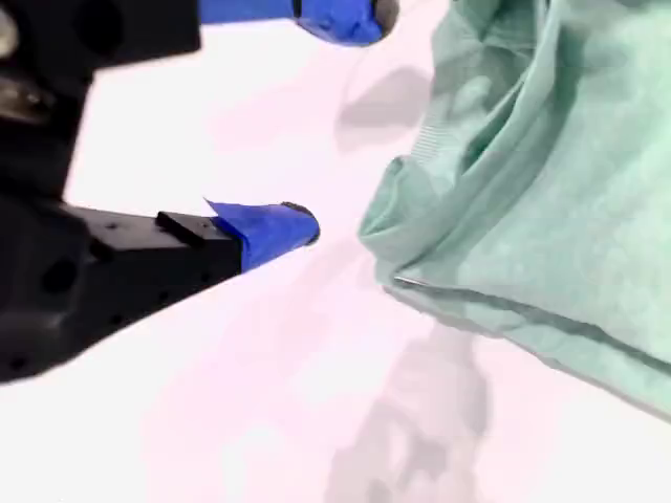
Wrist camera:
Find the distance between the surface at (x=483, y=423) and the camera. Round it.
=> Maybe 15 centimeters.
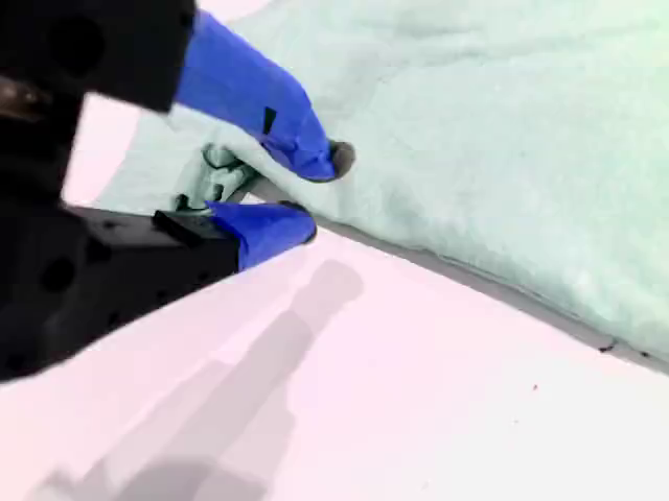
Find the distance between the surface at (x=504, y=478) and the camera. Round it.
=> Maybe 10 centimeters.
